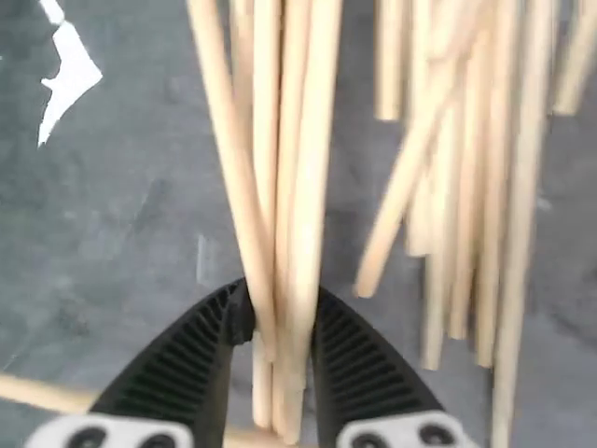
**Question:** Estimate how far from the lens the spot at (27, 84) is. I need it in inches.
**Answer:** 4 in.

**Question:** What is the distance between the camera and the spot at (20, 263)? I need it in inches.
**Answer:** 5 in.

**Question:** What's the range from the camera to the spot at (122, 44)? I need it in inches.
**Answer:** 4 in.

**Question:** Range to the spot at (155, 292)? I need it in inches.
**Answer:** 5 in.

